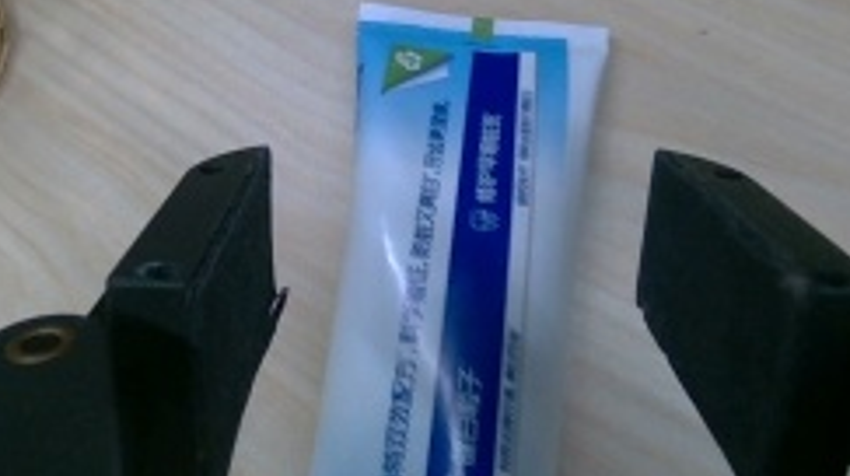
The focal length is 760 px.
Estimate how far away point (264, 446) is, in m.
0.151
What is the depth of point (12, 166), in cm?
17.9
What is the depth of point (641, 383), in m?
0.152
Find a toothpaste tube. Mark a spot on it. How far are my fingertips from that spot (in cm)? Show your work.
Where the fingertips would meet: at (443, 191), depth ≈ 11.2 cm
Toothpaste tube: at (438, 432), depth ≈ 12.4 cm
Forward = object depth - fingertip depth = 12.4 - 11.2 = 1.2 cm
Right of the fingertips ≈ 0.0 cm
Down from the fingertips ≈ 4.0 cm
Total distance = sqrt(forward^2 + right^2 + down^2) = sqrt(1.2^2 + 0.0^2 + 4.0^2) = 4.2 cm
